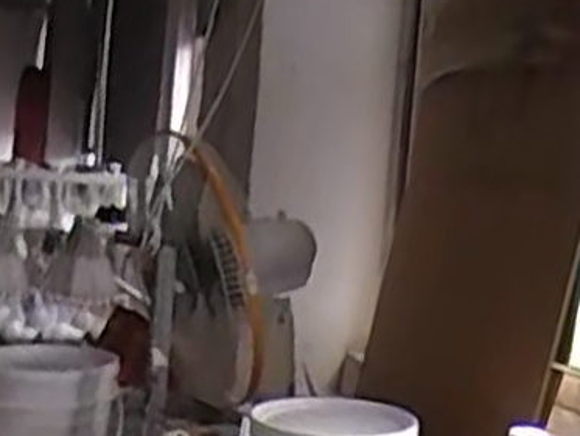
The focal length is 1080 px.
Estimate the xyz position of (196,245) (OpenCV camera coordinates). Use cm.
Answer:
(-14.0, 4.2, 165.1)

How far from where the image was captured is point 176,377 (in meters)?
1.88

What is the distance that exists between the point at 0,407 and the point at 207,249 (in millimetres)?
369

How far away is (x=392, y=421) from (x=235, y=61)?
148.1 centimetres

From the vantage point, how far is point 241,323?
1.66 m

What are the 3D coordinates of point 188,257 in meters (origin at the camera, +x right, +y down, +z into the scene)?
(-0.154, 0.061, 1.671)

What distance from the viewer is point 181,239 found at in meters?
1.65

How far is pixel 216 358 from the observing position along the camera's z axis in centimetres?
177.7

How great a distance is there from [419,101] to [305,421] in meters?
0.90

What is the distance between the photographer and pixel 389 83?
254.5 cm

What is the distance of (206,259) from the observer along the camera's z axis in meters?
1.63

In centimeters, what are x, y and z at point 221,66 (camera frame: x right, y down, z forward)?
(-17.0, -38.1, 276.1)

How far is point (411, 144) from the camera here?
217.1 centimetres

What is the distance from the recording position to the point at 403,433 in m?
1.29

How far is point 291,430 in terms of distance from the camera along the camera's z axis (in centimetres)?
126.7
